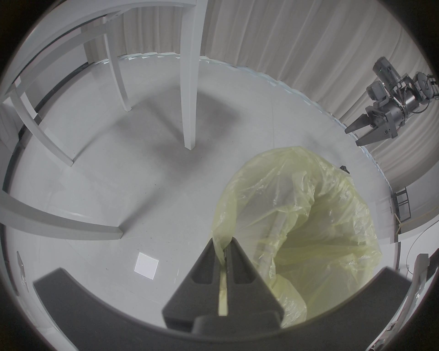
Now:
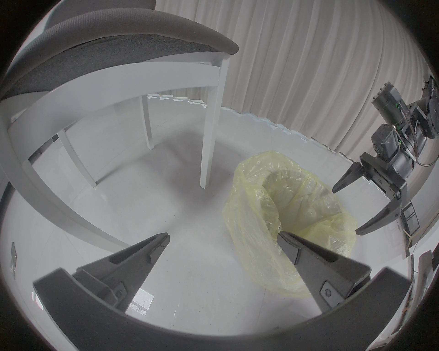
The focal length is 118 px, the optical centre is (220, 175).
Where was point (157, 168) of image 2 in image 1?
[135, 131]
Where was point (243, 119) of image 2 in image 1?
[238, 73]
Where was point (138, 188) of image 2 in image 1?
[115, 158]
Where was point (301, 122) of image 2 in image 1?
[304, 82]
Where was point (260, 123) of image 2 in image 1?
[259, 78]
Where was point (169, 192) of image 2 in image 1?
[148, 157]
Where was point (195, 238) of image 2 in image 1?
[181, 210]
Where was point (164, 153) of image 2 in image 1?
[143, 113]
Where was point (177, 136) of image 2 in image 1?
[159, 93]
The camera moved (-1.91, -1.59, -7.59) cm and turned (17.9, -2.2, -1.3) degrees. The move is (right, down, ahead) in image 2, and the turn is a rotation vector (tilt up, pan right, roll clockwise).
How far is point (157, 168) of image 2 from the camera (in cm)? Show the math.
Same point in image 1: (135, 131)
Lens distortion: too large to triangulate
Depth by eye: about 48.8 cm
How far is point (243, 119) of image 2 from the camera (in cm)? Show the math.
Same point in image 1: (238, 73)
Lens distortion: too large to triangulate
Depth by eye: about 106.9 cm
